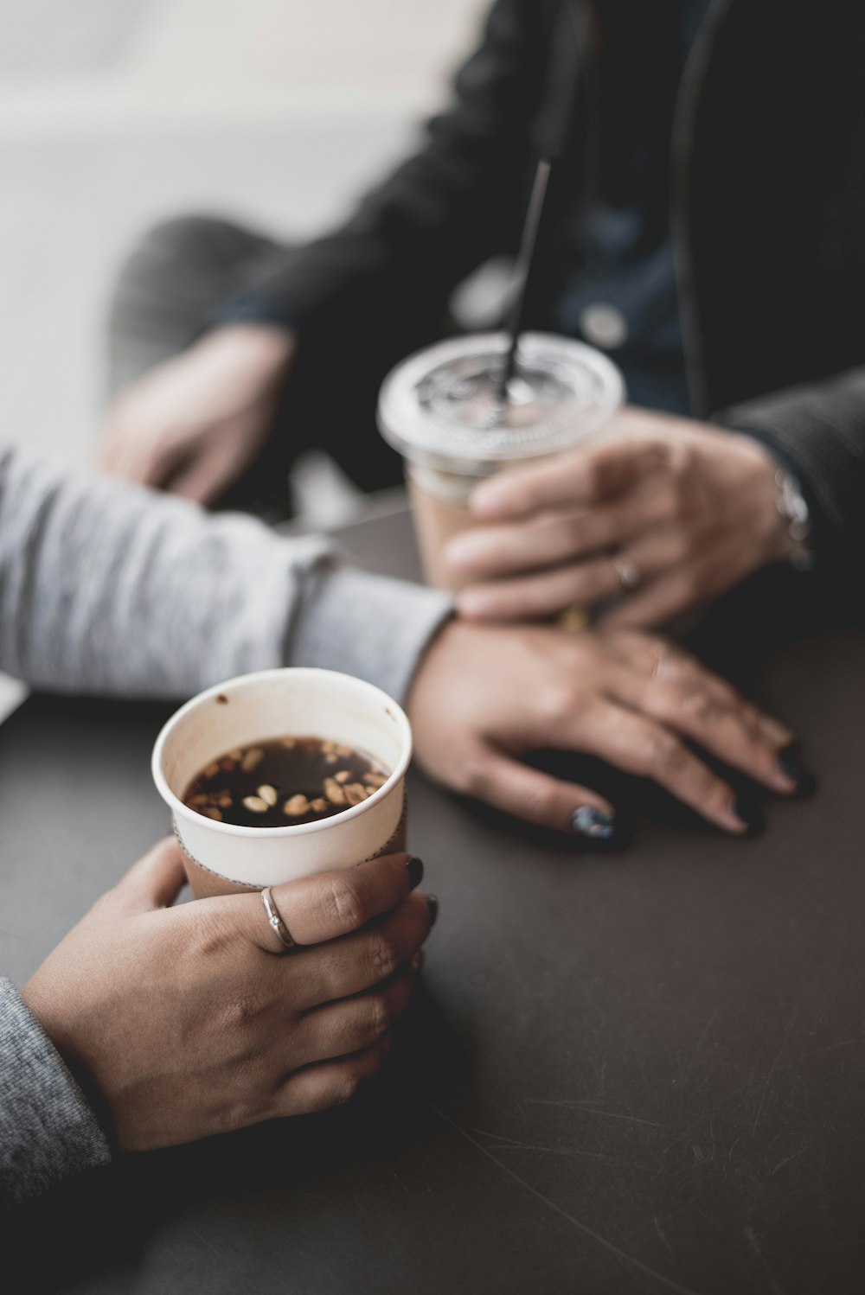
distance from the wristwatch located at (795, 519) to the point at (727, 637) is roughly 7 centimeters
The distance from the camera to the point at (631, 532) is 71 centimeters.
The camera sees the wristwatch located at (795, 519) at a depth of 75 centimeters.
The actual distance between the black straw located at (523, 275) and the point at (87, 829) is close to 29 centimeters.
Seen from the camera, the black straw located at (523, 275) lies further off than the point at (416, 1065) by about 12 centimeters.
